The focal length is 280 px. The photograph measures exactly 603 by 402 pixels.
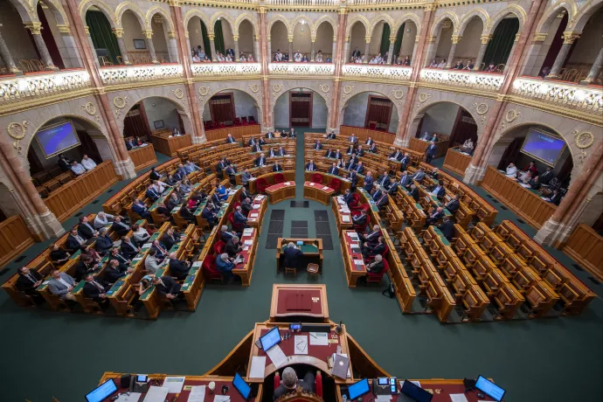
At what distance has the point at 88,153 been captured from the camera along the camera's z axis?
52.1 feet

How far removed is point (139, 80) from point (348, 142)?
42.1 ft

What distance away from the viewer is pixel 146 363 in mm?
6965

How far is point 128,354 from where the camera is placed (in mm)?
7152

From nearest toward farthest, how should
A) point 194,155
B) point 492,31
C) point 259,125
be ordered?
point 492,31
point 194,155
point 259,125

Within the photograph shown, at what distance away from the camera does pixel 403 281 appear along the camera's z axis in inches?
332

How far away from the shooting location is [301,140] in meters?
21.8

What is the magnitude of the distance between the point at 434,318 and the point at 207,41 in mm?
22450

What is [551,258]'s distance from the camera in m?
8.80

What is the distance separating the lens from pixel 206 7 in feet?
54.6

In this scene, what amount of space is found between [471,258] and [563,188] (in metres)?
7.13

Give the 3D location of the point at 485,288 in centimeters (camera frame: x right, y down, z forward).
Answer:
(581, 277, 891)

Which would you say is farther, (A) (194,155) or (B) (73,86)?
(A) (194,155)

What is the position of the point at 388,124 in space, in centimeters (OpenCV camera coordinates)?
(695, -611, 2255)

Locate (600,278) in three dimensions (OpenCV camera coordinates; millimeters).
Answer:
(10136, 2619, 9555)

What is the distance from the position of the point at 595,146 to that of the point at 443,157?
932cm

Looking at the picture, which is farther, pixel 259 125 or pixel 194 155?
pixel 259 125

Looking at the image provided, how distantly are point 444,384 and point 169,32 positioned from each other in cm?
1973

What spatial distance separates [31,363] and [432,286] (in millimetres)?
10626

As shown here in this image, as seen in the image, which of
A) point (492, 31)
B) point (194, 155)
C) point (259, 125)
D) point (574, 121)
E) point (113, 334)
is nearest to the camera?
point (113, 334)

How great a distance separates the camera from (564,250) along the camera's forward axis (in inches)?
425

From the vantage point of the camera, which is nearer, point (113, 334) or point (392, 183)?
point (113, 334)

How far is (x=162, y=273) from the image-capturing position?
8.40 meters
